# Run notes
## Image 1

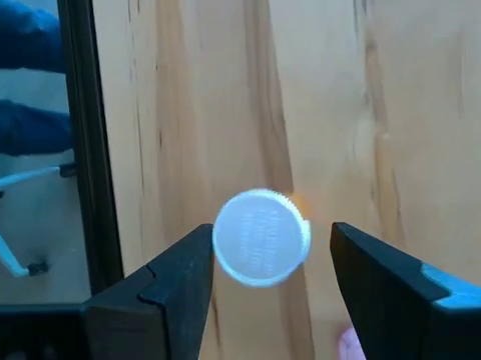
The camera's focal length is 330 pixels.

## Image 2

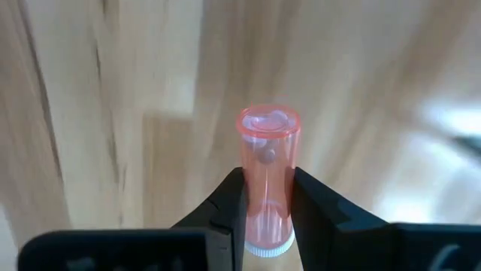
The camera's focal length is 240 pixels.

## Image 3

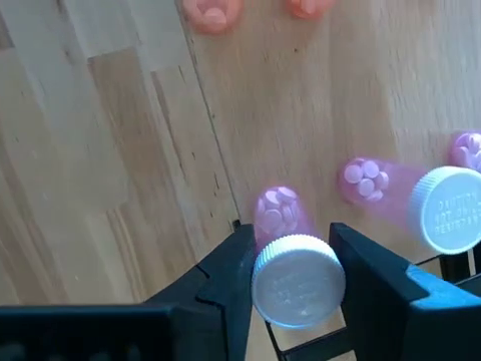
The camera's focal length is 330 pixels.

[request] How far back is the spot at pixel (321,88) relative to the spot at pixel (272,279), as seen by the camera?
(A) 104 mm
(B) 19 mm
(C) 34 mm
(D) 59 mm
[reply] (D)
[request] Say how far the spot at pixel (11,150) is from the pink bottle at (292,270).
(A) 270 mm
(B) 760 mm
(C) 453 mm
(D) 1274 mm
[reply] (A)
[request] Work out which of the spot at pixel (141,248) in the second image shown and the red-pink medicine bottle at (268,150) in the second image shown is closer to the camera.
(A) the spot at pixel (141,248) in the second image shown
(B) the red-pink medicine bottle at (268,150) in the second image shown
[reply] (A)
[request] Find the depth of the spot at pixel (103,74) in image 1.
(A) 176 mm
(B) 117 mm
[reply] (A)
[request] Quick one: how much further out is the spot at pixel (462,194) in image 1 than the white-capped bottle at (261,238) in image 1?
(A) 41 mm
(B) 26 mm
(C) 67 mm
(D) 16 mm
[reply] (A)
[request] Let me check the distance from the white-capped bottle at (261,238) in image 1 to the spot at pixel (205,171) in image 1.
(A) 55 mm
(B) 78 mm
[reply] (B)
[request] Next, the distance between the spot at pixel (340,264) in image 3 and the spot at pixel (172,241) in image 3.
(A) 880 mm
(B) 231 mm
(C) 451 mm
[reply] (B)
